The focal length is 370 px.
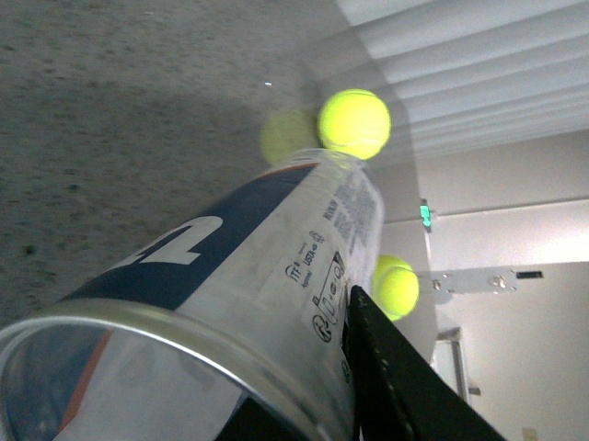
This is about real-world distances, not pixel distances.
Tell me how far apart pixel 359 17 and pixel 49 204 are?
0.56m

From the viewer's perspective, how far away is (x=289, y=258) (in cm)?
8.4

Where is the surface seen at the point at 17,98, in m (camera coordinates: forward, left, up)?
(0.112, 0.085, 0.039)

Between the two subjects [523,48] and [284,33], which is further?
[523,48]

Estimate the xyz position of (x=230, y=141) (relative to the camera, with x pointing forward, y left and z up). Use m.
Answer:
(0.217, 0.038, 0.050)

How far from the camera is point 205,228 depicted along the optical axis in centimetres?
8.6

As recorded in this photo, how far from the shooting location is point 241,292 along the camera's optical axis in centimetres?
6.9

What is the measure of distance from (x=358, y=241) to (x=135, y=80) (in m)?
0.12

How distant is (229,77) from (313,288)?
0.598 ft

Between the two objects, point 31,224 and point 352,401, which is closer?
point 352,401

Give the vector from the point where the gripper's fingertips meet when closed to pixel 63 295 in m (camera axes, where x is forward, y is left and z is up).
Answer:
(0.015, 0.083, -0.001)

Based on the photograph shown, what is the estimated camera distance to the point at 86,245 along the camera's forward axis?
12.6 centimetres

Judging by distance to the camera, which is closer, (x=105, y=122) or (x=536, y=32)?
(x=105, y=122)

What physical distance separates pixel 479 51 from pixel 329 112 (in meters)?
0.51

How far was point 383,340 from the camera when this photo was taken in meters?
0.07

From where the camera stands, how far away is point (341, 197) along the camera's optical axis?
0.13 meters

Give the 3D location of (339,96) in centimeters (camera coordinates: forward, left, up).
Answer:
(34.0, -4.2, 12.0)

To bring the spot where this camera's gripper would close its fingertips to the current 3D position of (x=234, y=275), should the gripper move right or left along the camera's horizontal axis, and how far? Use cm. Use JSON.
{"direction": "left", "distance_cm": 2.1}

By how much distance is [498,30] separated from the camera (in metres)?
0.61

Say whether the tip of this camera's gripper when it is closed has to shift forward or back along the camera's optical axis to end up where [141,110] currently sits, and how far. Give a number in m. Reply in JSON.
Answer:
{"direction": "forward", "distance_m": 0.054}

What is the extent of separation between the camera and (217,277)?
0.07 meters

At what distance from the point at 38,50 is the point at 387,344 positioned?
0.455 feet

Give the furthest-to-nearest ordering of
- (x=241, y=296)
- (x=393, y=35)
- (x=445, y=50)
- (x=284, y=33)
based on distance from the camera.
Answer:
1. (x=445, y=50)
2. (x=393, y=35)
3. (x=284, y=33)
4. (x=241, y=296)

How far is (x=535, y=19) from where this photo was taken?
591mm

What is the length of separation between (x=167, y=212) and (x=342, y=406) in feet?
0.40

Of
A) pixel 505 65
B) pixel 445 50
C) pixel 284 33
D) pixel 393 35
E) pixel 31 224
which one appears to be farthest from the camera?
pixel 505 65

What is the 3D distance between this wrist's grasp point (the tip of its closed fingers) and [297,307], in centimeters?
2.9
